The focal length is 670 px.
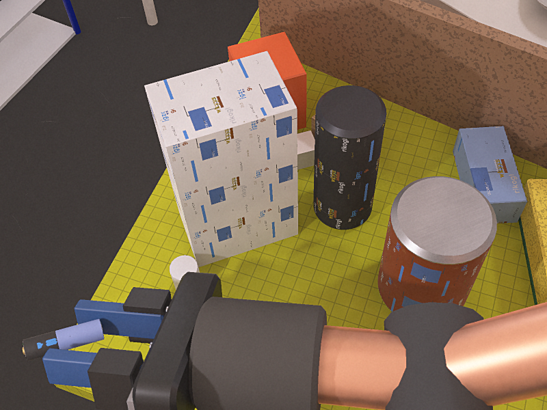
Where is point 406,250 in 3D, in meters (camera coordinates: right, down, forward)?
(0.092, 0.032, 0.468)

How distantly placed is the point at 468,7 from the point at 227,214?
0.332 metres

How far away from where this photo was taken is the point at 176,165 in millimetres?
464

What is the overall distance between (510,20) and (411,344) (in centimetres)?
39.5

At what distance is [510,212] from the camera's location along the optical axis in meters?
0.583

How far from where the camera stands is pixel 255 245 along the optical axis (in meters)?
0.587

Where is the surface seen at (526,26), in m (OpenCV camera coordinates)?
(0.243, -0.172, 0.647)

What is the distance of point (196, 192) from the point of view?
0.497 m

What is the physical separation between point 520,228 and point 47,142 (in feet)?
4.158

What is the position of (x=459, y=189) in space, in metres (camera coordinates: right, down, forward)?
(0.134, -0.011, 0.486)

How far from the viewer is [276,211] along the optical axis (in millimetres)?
555

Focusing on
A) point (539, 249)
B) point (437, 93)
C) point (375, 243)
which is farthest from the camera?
point (437, 93)

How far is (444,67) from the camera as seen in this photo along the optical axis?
609mm

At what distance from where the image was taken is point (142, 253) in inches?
23.35

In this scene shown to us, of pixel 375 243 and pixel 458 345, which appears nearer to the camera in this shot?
pixel 458 345

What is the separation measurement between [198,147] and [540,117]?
31.5 cm

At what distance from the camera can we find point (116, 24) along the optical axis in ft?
5.977

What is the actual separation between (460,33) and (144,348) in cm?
37.1

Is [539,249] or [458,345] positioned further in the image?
[539,249]

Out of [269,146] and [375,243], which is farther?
[375,243]

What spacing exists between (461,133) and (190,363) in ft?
1.132

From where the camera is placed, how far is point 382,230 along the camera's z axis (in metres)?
0.598

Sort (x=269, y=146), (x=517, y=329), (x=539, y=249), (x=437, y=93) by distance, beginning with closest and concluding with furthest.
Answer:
(x=517, y=329)
(x=269, y=146)
(x=539, y=249)
(x=437, y=93)
